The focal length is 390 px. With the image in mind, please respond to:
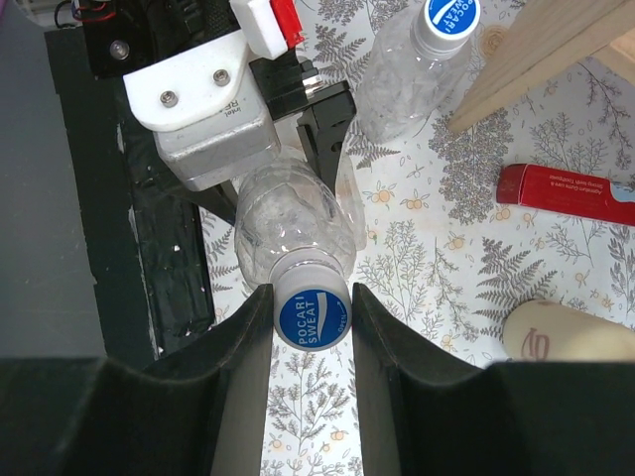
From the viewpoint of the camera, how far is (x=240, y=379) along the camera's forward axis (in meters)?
0.065

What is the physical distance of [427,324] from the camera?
423 mm

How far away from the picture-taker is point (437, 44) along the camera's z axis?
0.206 meters

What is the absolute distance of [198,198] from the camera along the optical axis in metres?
0.229

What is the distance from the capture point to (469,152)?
413mm

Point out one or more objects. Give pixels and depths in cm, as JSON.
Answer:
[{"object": "beige soap bottle", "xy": [566, 332], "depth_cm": 32.9}, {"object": "blue cap", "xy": [313, 317], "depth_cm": 14.4}]

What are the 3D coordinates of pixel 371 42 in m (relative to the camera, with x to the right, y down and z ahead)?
(0.056, -0.210, 0.406)

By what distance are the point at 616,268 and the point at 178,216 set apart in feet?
1.575

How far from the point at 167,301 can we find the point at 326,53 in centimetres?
31.5

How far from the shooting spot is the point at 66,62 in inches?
15.94

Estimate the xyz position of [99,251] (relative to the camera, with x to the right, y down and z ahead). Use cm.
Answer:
(-23.4, 1.0, 41.5)

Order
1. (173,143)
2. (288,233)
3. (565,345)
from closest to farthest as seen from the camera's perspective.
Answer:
1. (173,143)
2. (288,233)
3. (565,345)

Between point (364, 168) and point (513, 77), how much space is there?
0.170 meters

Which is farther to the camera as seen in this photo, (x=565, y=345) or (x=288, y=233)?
(x=565, y=345)

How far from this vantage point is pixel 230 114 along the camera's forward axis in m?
0.136

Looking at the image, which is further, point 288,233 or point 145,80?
point 288,233

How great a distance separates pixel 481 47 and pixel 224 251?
1.139 feet

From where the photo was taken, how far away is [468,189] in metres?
0.415
